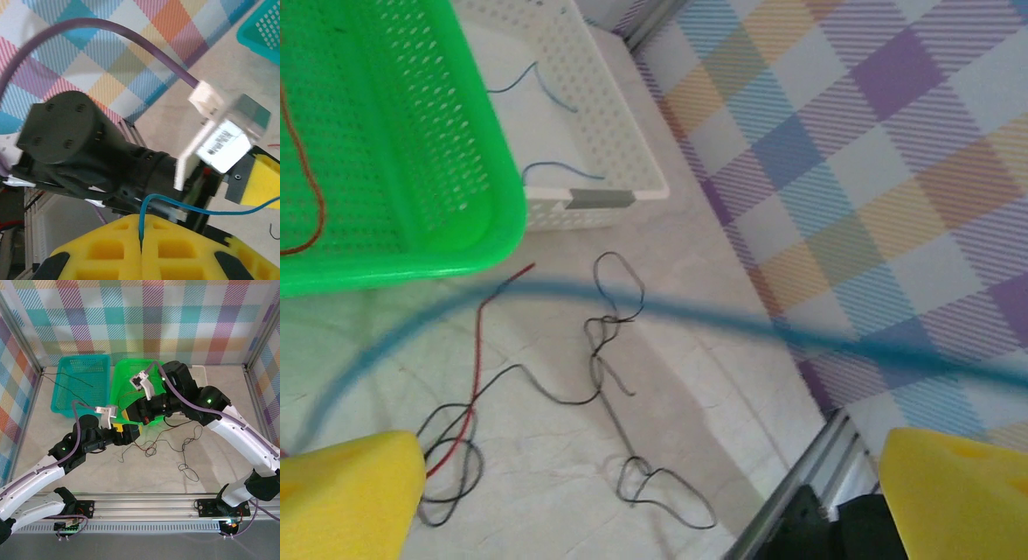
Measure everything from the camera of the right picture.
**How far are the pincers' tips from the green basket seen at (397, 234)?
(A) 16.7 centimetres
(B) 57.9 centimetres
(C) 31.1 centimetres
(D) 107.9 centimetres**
C

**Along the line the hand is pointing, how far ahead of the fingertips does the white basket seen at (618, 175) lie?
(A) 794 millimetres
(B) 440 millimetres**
B

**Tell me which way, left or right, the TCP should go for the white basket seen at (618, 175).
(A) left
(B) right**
A

